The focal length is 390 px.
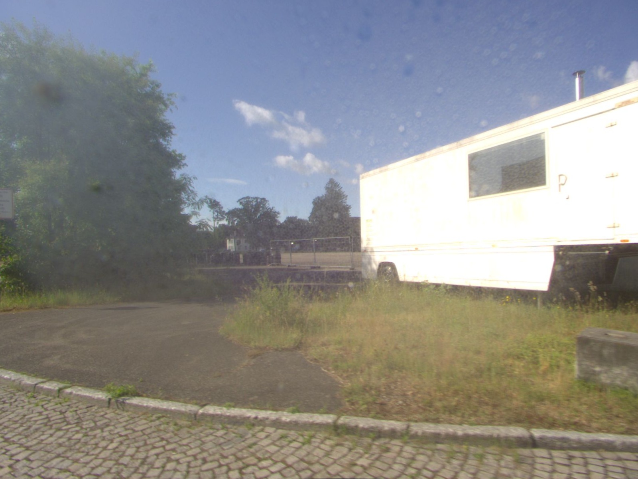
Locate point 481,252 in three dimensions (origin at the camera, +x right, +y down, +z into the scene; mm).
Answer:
(3601, 282, 8496)

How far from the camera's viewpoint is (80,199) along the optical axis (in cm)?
1238

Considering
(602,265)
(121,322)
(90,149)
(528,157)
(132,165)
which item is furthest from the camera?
(132,165)

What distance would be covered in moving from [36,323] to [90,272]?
191 inches

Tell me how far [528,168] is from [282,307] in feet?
24.6

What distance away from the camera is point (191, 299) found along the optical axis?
11495 mm

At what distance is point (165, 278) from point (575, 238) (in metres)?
11.6

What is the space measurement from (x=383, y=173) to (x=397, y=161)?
2.66ft

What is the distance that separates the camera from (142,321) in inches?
306

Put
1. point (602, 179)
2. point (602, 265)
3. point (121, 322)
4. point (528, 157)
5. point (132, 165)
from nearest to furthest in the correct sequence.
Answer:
1. point (602, 179)
2. point (121, 322)
3. point (602, 265)
4. point (528, 157)
5. point (132, 165)

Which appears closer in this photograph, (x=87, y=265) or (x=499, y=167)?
(x=499, y=167)

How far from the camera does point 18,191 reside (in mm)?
12976

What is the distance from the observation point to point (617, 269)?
8.24 meters

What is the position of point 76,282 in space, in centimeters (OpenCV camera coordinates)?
(-705, 123, 1182)

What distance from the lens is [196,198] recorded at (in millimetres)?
13861

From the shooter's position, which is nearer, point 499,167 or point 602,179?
point 602,179

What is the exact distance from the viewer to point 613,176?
6.15m

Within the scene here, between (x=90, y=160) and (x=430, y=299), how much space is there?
10.7m

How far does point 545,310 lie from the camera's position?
6.53m

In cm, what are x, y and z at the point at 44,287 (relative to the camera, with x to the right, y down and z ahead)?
(-778, 132, 1156)

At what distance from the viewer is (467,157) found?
8.86 metres

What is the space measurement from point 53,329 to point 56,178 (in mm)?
6424

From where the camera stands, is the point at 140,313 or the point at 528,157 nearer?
the point at 140,313
